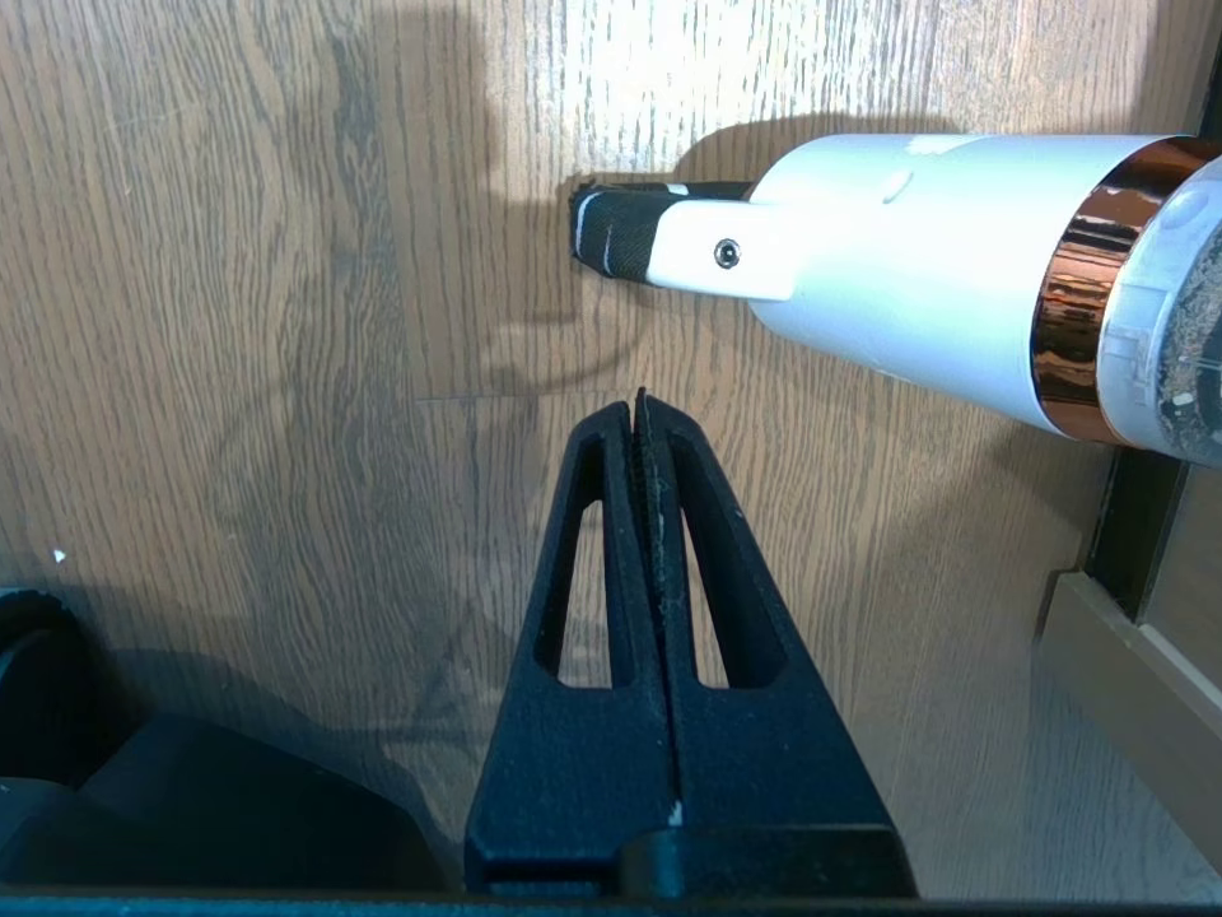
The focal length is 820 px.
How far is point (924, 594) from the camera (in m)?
0.48
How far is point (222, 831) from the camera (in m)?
0.41
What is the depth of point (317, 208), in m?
0.39
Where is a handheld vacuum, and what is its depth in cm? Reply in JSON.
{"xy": [895, 269], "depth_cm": 22.8}
